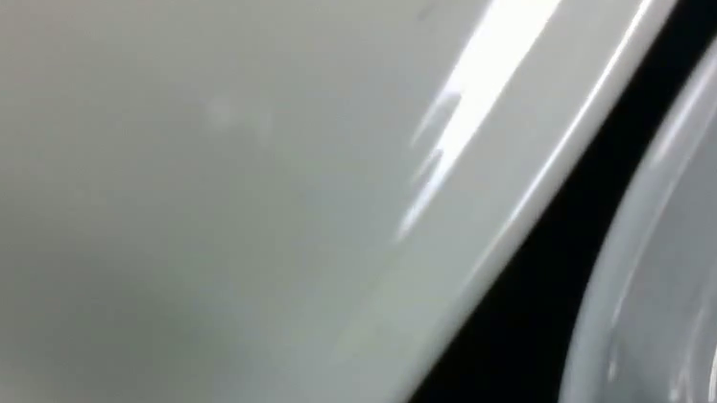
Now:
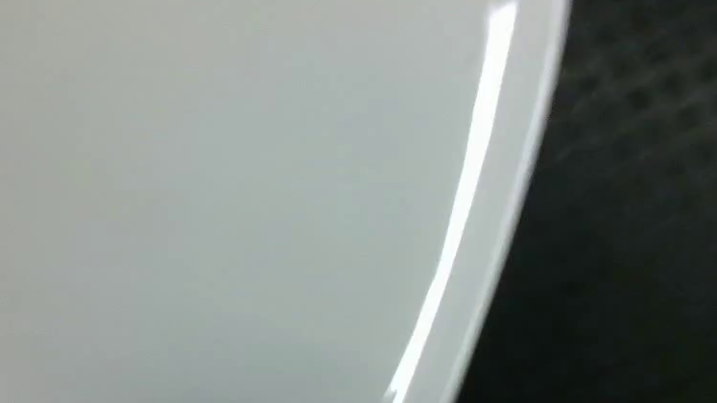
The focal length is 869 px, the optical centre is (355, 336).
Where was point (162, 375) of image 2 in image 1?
out of view
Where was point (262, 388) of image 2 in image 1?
out of view
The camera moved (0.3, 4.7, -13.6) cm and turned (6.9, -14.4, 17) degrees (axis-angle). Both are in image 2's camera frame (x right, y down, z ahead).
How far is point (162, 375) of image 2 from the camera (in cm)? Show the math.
In image 1: out of view, so can't triangulate
Depth ≈ 27.9 cm
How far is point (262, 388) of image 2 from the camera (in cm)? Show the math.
In image 1: out of view, so can't triangulate
Depth ≈ 27.5 cm
